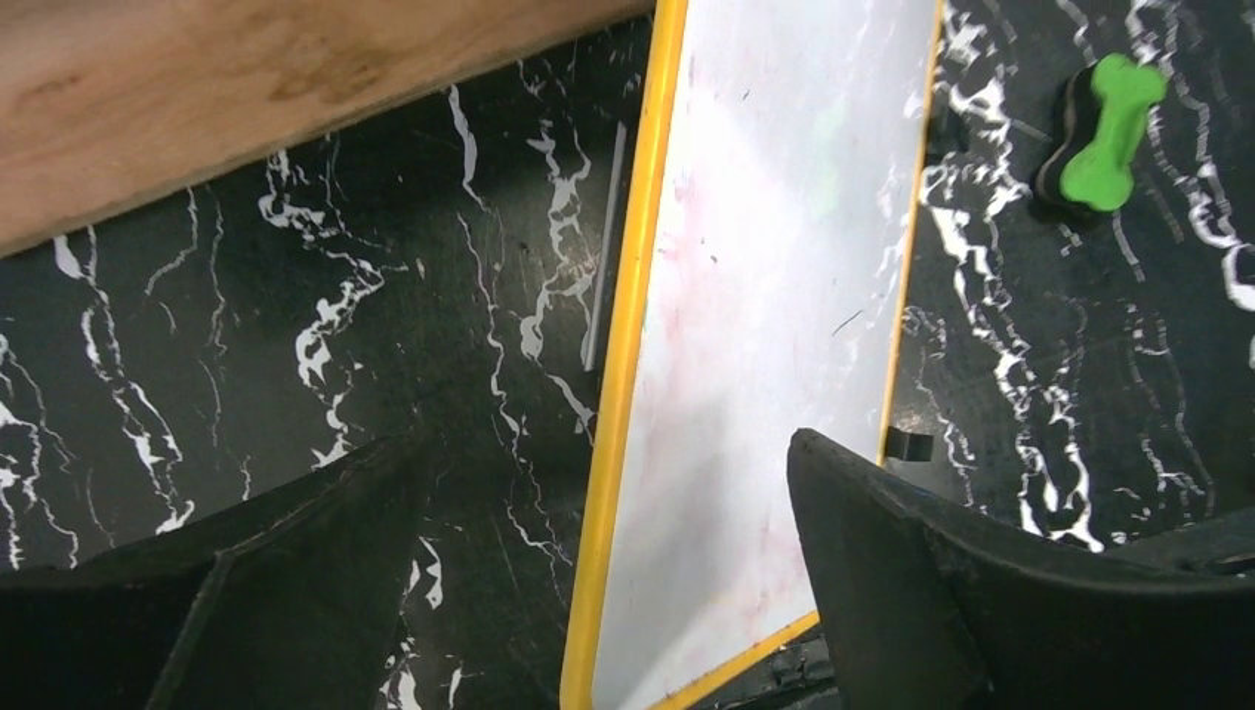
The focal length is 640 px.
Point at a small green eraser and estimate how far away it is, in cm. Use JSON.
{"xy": [1126, 85], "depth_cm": 30.6}
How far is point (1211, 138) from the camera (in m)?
0.331
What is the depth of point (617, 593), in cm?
14.3
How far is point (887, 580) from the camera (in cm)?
9.4
